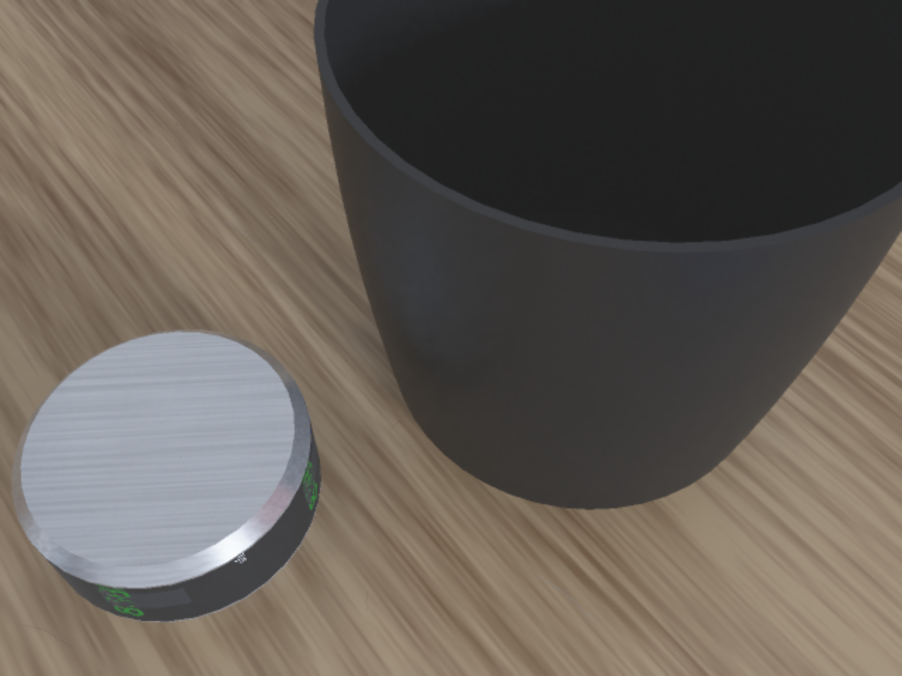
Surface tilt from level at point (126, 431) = 0°
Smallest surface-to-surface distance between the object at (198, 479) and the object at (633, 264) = 2.9 cm
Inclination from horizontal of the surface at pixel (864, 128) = 87°
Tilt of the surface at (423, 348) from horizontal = 85°
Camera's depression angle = 54°
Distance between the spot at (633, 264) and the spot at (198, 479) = 14.2 cm
